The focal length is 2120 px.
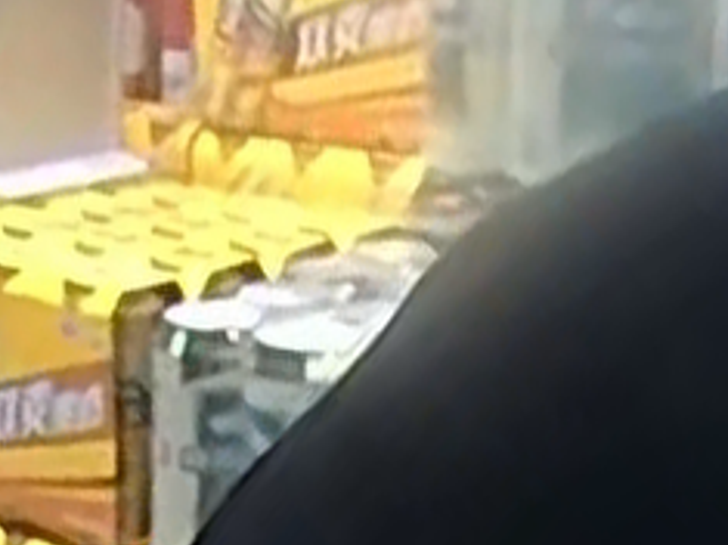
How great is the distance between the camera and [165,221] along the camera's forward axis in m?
1.270

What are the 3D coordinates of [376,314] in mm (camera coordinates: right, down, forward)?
(7, 23, 1146)

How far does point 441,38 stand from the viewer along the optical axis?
125.3 cm

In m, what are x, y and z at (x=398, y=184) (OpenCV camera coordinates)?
(0.020, -0.053, 1.273)

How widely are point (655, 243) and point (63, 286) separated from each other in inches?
33.04

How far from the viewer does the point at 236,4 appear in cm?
132.6

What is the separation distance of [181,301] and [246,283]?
0.183 ft

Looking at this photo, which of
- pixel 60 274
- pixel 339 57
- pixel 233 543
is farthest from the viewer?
pixel 339 57

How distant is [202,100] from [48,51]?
0.103 meters

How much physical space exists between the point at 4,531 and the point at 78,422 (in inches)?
3.76

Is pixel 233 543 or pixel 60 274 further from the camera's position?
pixel 60 274

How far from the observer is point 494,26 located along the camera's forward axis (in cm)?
123.2

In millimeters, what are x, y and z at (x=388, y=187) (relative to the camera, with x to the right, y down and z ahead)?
(15, -51, 1274)

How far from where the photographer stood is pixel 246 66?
133.2 centimetres

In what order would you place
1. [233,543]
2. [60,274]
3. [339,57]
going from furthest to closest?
[339,57]
[60,274]
[233,543]

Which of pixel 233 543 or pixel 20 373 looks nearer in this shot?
pixel 233 543

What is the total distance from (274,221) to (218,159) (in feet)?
0.368

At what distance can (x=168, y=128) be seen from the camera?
141.5 cm

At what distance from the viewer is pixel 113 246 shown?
3.960 ft

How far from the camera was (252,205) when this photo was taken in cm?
129.7

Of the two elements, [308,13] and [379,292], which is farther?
[308,13]

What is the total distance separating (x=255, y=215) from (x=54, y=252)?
14.2 cm

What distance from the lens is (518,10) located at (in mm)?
1215
